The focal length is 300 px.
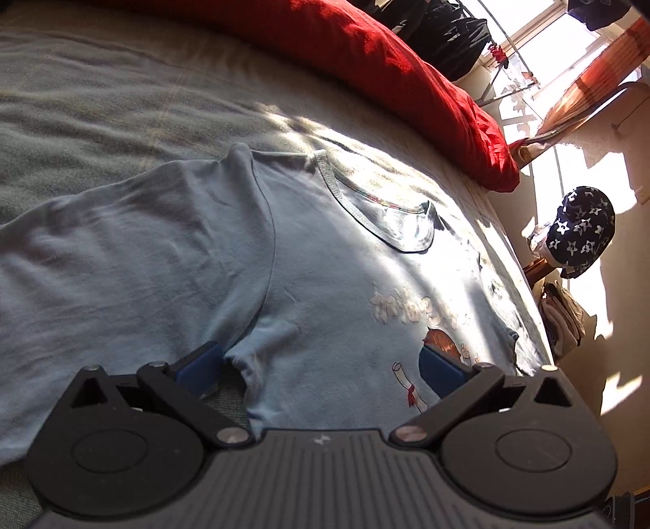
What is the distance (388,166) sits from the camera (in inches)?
16.16

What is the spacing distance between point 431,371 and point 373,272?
0.452 ft

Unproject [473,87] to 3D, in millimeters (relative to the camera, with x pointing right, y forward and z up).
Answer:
(1321, 2015, 1616)

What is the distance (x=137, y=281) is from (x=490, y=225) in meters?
0.77

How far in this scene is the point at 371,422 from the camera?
17.6 centimetres

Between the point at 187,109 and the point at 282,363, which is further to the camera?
the point at 187,109

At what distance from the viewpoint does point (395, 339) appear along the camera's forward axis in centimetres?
22.8

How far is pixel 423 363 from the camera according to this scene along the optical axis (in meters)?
0.13

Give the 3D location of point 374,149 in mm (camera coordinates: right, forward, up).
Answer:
(79, 417, 184)

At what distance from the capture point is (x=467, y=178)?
2.509 feet

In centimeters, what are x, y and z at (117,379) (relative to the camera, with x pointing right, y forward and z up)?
(-6.7, 7.9, -3.5)

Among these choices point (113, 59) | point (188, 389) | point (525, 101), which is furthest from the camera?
point (525, 101)

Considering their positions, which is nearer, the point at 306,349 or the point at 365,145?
the point at 306,349

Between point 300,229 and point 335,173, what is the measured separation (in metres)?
0.11

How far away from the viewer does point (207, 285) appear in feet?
0.52

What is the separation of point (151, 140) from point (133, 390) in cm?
19.0

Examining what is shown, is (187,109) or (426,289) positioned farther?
(426,289)

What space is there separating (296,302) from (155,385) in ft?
0.39

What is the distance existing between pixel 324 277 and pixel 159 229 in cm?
11.6

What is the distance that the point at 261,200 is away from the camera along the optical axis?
0.696 ft

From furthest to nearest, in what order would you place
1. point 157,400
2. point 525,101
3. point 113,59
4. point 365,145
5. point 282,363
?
1. point 525,101
2. point 365,145
3. point 113,59
4. point 282,363
5. point 157,400

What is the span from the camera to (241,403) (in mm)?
139

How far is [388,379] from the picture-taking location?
20.4cm
